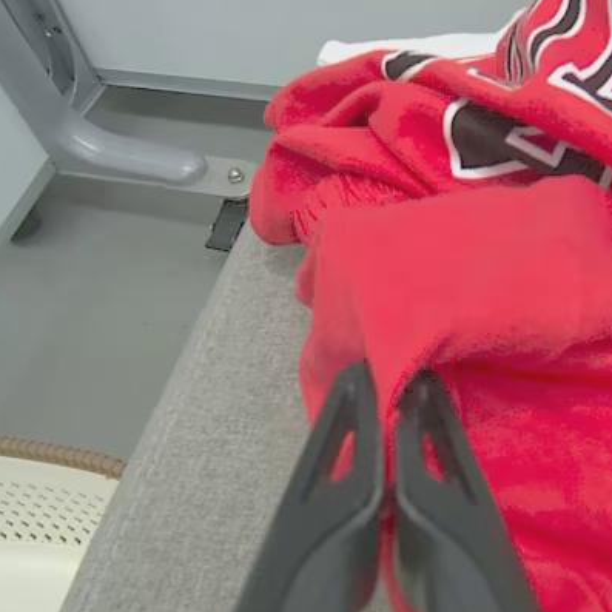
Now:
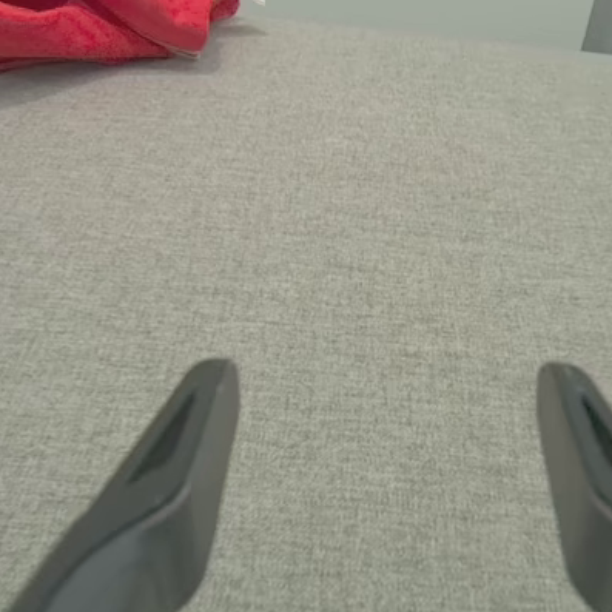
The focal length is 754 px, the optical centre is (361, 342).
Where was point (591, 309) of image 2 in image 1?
out of view
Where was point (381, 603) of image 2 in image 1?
out of view
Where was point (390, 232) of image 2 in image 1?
out of view
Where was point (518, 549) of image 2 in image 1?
out of view
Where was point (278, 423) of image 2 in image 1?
out of view
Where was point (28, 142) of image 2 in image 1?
out of view
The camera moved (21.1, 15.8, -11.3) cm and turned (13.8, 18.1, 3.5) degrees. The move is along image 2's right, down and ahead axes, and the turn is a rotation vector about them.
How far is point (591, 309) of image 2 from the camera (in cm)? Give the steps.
In image 1: out of view, so can't triangulate
Depth ≈ 23.9 cm
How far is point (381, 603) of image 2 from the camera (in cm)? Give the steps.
In image 1: out of view, so can't triangulate
Depth ≈ 16.8 cm
